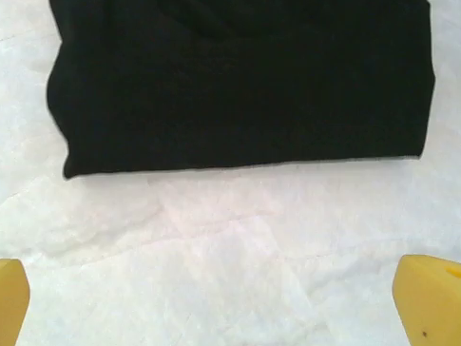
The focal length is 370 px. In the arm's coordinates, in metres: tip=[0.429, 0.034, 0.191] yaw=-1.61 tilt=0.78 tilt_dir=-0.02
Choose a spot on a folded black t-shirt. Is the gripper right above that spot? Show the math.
Folded black t-shirt: at (237, 68)
Where the gripper would land: (213, 267)
Offset right in the image ≈ 0.018 m
Offset up in the image ≈ 0.127 m
Image right, in the arm's axes = (cos(yaw), sin(yaw)) = (cos(-1.61), sin(-1.61)) = (-0.039, -0.999)
Image up, in the arm's axes = (-sin(yaw), cos(yaw)) = (0.999, -0.039)
Move = offset right × image right + offset up × image up = 0.018 × (-0.039, -0.999) + 0.127 × (0.999, -0.039) = (0.126, -0.023) m
Target = tip + move = (0.429, 0.034) + (0.126, -0.023) = (0.555, 0.011) m
Distance to move = √(0.126² + (-0.023)²) = 0.128 m
Lined up (within 0.02 m)? 0.128 ≥ 0.02, so no
